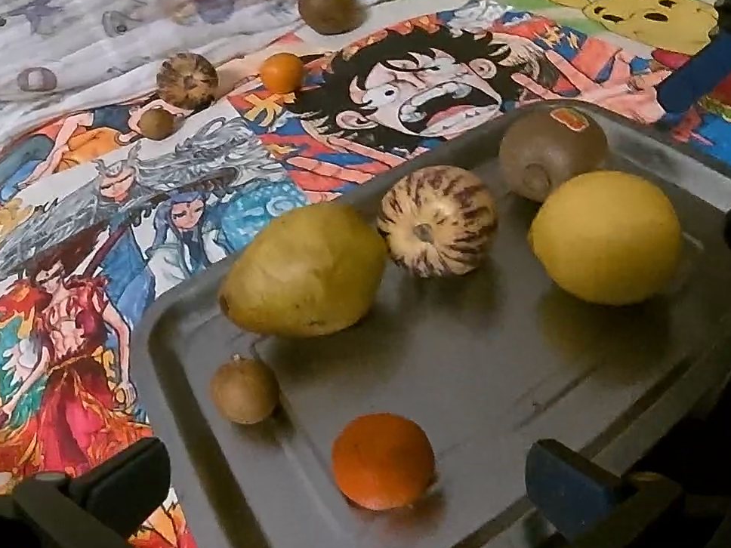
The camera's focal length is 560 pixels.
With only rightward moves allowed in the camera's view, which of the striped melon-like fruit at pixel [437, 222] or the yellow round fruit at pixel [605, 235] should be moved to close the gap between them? The striped melon-like fruit.
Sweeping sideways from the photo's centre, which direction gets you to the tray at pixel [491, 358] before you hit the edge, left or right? Right.
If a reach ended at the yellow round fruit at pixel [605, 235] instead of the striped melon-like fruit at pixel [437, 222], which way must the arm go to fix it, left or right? Left.
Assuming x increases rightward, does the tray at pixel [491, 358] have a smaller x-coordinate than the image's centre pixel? No.
